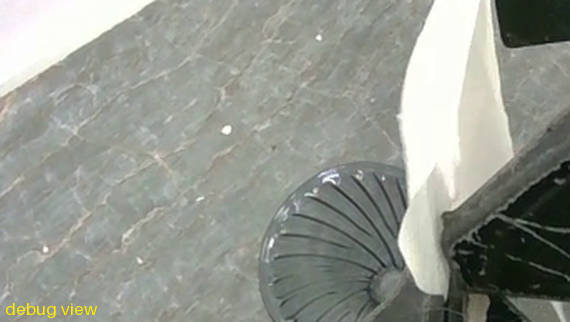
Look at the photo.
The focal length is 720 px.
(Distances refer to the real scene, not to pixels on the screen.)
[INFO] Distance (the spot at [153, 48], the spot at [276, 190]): 0.17m
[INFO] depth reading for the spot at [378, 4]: 0.55m
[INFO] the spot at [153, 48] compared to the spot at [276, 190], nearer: the spot at [276, 190]
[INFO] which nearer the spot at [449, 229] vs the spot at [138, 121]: the spot at [449, 229]
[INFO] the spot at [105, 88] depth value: 0.62m
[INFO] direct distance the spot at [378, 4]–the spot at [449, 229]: 0.47m
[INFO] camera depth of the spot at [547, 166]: 0.08m
